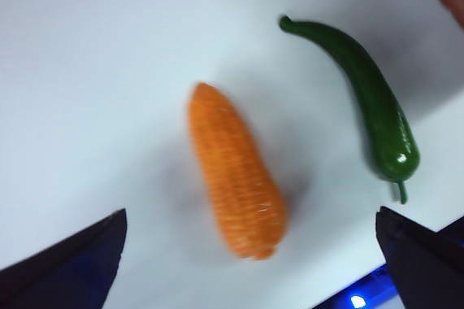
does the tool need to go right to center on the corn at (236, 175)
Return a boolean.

false

